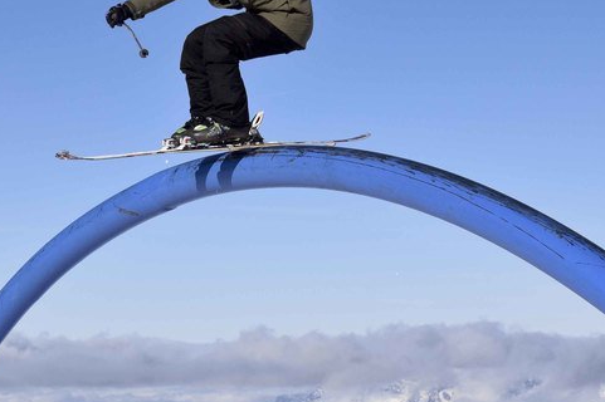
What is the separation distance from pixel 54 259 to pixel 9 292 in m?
1.01

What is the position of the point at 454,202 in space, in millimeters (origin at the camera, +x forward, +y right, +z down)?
(11334, 1419, 14)

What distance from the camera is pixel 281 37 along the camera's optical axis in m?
11.4

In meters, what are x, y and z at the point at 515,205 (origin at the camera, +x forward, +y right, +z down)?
(11.07, 1.93, 0.04)

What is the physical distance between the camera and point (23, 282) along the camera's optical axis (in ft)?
49.8

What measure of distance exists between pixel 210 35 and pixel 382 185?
2.26 meters

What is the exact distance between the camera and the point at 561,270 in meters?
10.7

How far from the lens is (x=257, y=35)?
11401 millimetres

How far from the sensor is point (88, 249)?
14660mm

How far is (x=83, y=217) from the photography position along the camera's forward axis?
47.3ft

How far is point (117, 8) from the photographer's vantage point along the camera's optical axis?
1208 centimetres

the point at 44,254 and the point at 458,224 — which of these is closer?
the point at 458,224

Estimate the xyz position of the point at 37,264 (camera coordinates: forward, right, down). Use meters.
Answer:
(14.97, -3.40, 0.81)

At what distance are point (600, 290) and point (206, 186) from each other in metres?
4.54

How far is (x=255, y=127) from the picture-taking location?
12.2 m

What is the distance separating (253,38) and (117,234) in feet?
13.1

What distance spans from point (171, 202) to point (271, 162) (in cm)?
166

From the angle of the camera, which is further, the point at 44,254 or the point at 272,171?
the point at 44,254

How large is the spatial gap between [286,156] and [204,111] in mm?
1031

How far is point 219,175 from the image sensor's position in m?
12.8
